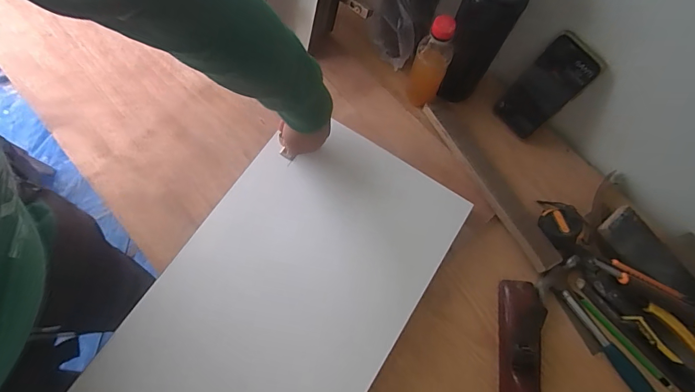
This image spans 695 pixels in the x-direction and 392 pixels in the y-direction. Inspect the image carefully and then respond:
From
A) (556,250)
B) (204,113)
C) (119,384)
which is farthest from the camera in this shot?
(204,113)

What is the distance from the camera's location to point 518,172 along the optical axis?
2.116 ft

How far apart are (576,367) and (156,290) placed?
1.966ft

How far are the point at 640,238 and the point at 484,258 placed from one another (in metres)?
0.220

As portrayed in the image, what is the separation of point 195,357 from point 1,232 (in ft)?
1.086

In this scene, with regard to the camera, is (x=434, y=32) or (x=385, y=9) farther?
(x=385, y=9)

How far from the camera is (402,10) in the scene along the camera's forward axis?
587 millimetres

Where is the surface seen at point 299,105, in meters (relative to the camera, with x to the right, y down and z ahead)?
(-0.052, -0.097, 0.435)

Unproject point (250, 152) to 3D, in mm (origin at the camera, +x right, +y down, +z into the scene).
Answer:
(-155, -70, 645)

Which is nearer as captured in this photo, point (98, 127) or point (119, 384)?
point (119, 384)

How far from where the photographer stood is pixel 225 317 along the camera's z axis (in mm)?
557

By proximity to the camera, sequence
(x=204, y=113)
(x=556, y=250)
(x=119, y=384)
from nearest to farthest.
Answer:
1. (x=119, y=384)
2. (x=556, y=250)
3. (x=204, y=113)

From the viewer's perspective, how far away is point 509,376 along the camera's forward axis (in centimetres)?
54.2

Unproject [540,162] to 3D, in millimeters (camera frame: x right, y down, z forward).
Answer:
(316, -55, 660)

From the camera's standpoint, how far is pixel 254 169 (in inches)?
24.21

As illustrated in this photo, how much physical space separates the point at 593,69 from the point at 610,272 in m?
0.287

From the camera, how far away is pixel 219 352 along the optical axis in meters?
0.541

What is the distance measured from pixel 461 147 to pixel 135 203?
51.4 centimetres

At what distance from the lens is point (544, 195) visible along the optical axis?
2.098 feet

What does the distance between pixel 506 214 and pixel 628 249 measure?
0.173 meters

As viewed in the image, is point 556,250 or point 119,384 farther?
point 556,250

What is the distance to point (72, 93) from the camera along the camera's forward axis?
65.8cm

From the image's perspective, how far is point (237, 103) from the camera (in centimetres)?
66.3
